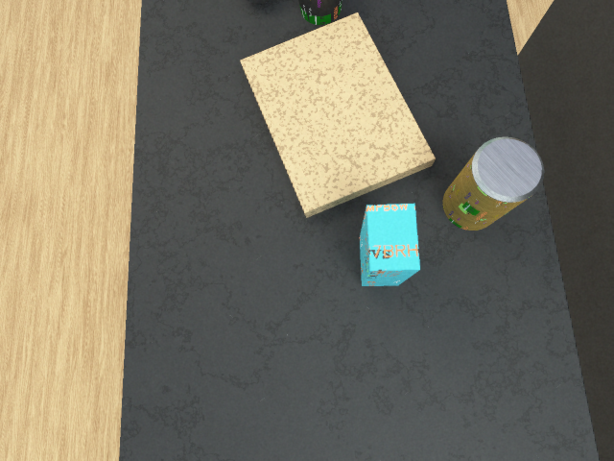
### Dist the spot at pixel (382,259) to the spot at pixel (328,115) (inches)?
9.4

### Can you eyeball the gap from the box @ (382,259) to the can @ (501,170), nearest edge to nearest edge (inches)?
2.6

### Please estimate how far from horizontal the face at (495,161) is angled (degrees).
0

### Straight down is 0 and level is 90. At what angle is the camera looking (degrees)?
14

